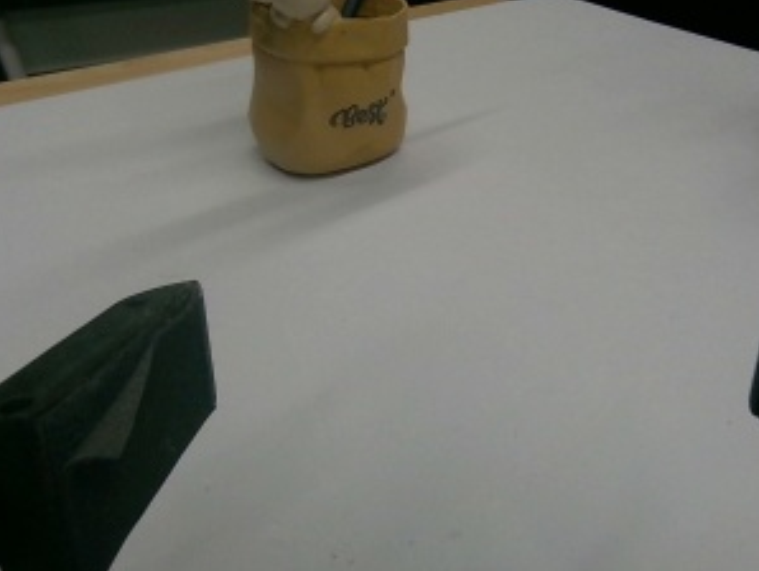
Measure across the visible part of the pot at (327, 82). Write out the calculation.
True size ≈ 7.4 cm
Edge pixels: (253, 72), (403, 72)
Size in the image = 403 − 253 = 150 px
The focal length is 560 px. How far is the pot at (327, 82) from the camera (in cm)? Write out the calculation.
Distance from the camera = focal length × true size ÷ size in the image = 560 × 7.4 ÷ 150 = 27.6 cm
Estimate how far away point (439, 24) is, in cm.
52.5
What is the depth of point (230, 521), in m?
0.149
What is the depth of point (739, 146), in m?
0.360
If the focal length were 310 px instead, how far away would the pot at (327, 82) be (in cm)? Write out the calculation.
Distance from the camera = focal length × true size ÷ size in the image = 310 × 7.4 ÷ 150 = 15.3 cm
